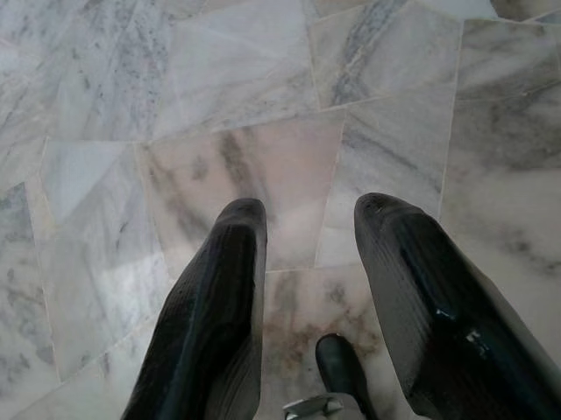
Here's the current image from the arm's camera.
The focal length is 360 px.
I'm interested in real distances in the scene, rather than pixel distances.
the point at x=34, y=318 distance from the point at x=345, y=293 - 0.73 m
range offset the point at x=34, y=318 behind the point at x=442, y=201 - 0.19 m
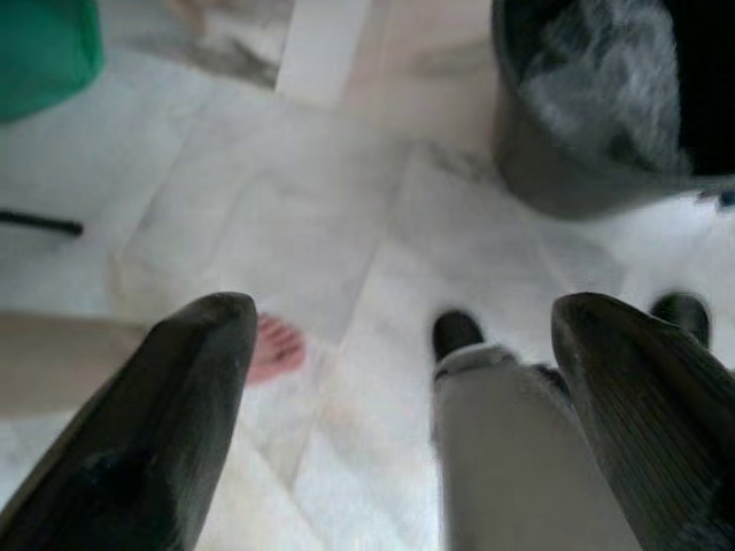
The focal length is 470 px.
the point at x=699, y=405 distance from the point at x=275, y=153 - 0.70 m
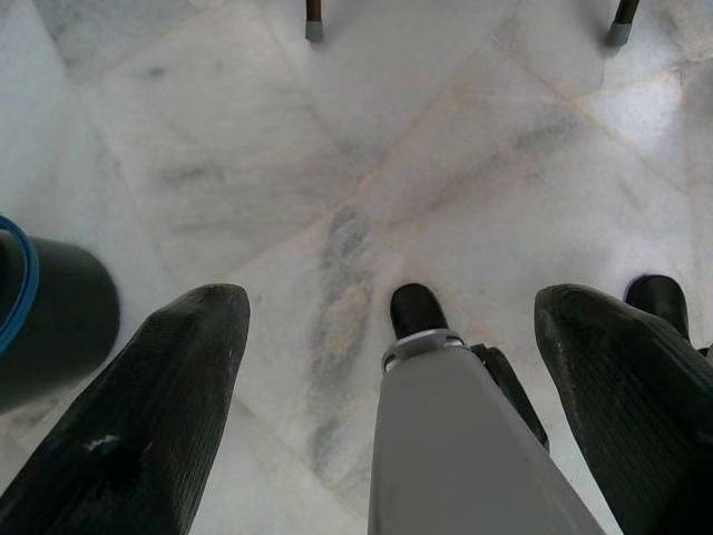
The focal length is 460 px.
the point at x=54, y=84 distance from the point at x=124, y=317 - 0.40 m
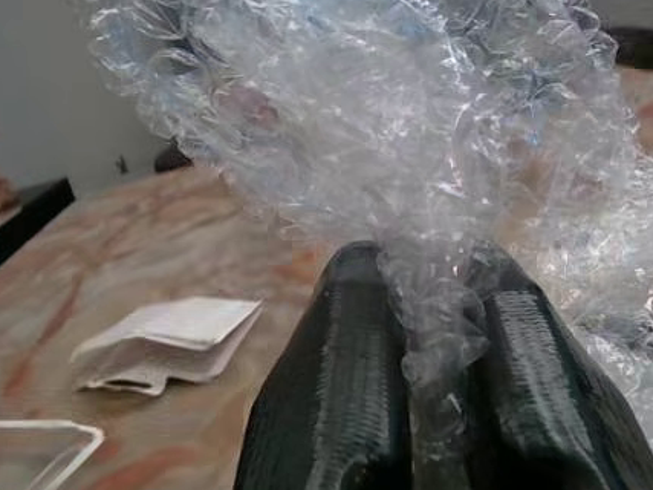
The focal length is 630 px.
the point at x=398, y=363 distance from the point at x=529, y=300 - 0.02 m
